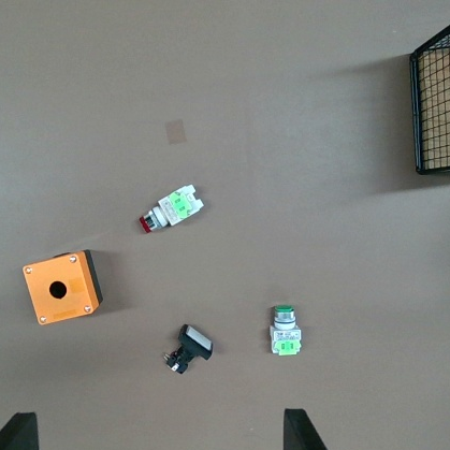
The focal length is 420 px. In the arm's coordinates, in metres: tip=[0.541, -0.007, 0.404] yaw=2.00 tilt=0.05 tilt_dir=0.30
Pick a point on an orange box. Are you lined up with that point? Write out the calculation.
Orange box: at (63, 287)
Spot straight below the gripper: (185, 265)
Gap right in the image ≈ -0.152 m
Gap up in the image ≈ -0.018 m
Image right, in the arm's axes = (cos(yaw), sin(yaw)) = (cos(2.00), sin(2.00)) = (-0.416, 0.909)
Image up, in the arm's axes = (-sin(yaw), cos(yaw)) = (-0.909, -0.416)
Move = gap right × image right + gap up × image up = -0.152 × (-0.416, 0.909) + (-0.018) × (-0.909, -0.416) = (0.080, -0.131) m
Goal = tip + move = (0.541, -0.007) + (0.080, -0.131) = (0.621, -0.138) m
Length of the move = √(0.080² + (-0.131)²) = 0.153 m
Lined up (within 0.02 m)? 0.153 ≥ 0.02, so no
